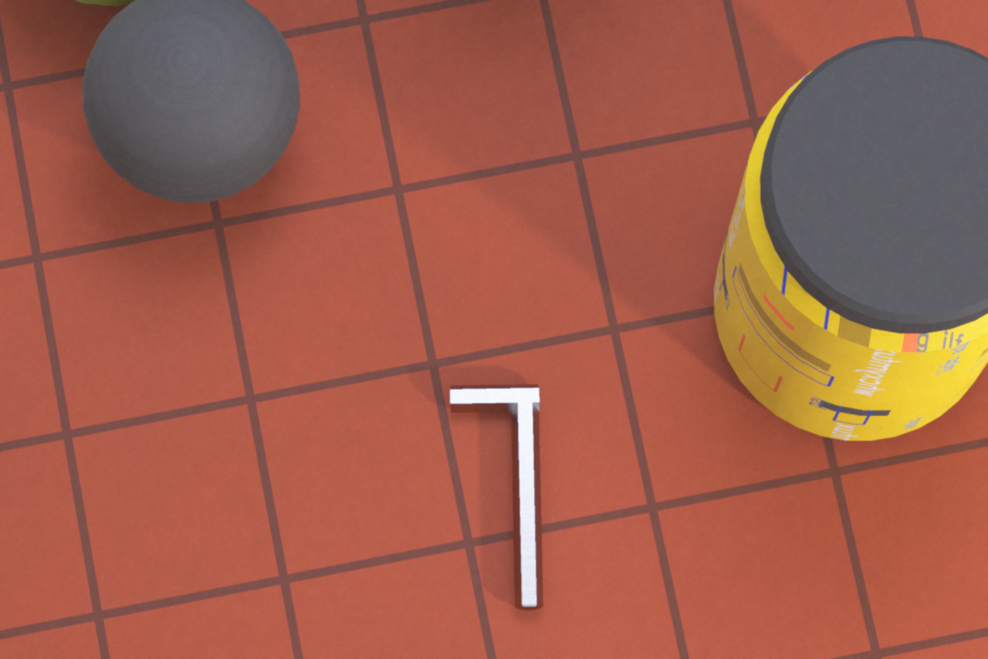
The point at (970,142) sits 868 millimetres from the camera.
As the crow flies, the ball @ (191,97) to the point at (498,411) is 137 millimetres.
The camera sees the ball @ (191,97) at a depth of 952 millimetres.
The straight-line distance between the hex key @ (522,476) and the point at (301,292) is 92 millimetres.
